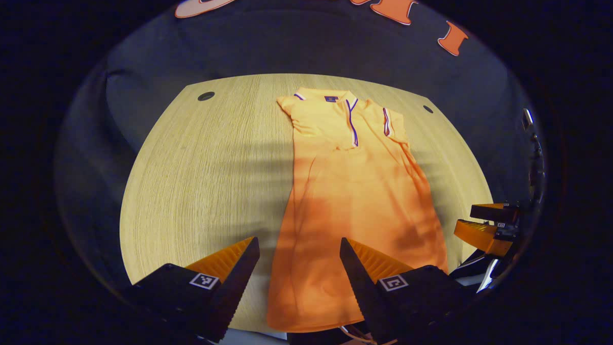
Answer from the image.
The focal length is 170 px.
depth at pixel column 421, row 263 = 196 millimetres
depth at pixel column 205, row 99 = 380 millimetres
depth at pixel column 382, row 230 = 233 millimetres
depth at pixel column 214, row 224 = 212 millimetres
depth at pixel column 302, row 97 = 395 millimetres
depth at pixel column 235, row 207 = 233 millimetres
